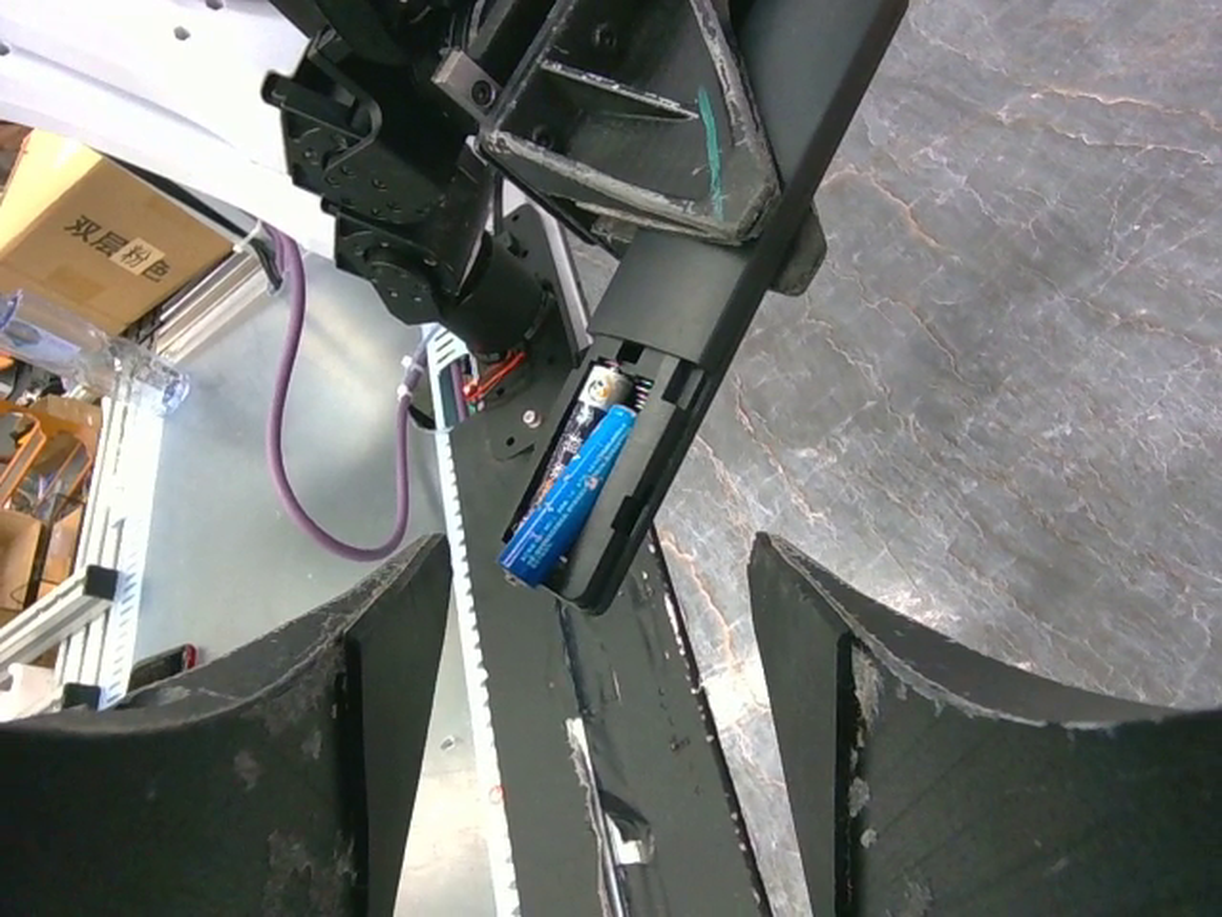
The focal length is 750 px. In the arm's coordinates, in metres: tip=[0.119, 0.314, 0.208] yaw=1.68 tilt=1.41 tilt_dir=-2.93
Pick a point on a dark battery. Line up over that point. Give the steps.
Dark battery: at (604, 390)
Where the gripper would land: (597, 551)
Offset right in the image ≈ 0.004 m
Offset up in the image ≈ 0.036 m
Image right, in the arm's axes = (cos(yaw), sin(yaw)) = (cos(1.68), sin(1.68)) = (-0.109, 0.994)
Image up, in the arm's axes = (-sin(yaw), cos(yaw)) = (-0.994, -0.109)
Move = offset right × image right + offset up × image up = 0.004 × (-0.109, 0.994) + 0.036 × (-0.994, -0.109) = (-0.036, 0.000) m
New position = tip + move = (0.119, 0.314) + (-0.036, 0.000) = (0.083, 0.314) m
Length of the move = √((-0.036)² + 0.000²) = 0.036 m
Lined up already (within 0.02 m)? 0.036 ≥ 0.02, so no
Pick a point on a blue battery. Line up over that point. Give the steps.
Blue battery: at (554, 524)
Where the gripper would land: (597, 551)
Offset right in the image ≈ -0.006 m
Offset up in the image ≈ 0.006 m
Image right, in the arm's axes = (cos(yaw), sin(yaw)) = (cos(1.68), sin(1.68)) = (-0.109, 0.994)
Image up, in the arm's axes = (-sin(yaw), cos(yaw)) = (-0.994, -0.109)
Move = offset right × image right + offset up × image up = -0.006 × (-0.109, 0.994) + 0.006 × (-0.994, -0.109) = (-0.005, -0.007) m
New position = tip + move = (0.119, 0.314) + (-0.005, -0.007) = (0.114, 0.307) m
Length of the move = √((-0.005)² + (-0.007)²) = 0.009 m
Lined up already (within 0.02 m)? 0.009 < 0.02, so yes
